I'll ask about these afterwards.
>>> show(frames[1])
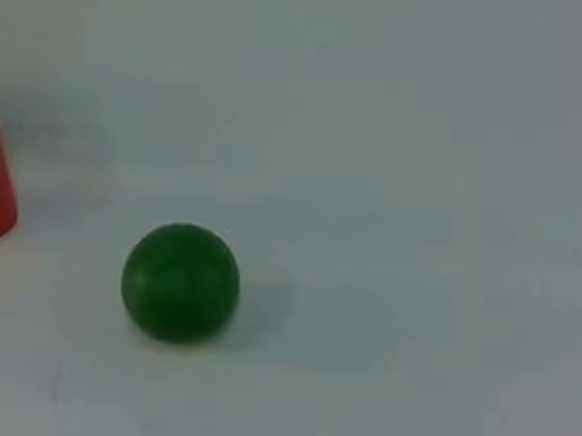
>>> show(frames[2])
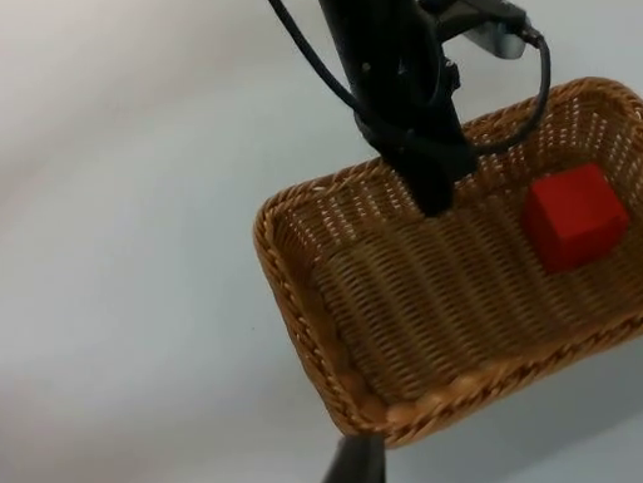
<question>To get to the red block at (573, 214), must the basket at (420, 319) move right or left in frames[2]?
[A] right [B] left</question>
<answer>A</answer>
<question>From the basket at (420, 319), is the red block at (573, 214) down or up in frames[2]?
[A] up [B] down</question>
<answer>A</answer>
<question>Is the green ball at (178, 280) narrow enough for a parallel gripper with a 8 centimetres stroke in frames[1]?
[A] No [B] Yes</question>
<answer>B</answer>
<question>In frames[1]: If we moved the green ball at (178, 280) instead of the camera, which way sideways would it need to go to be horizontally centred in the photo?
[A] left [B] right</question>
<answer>B</answer>
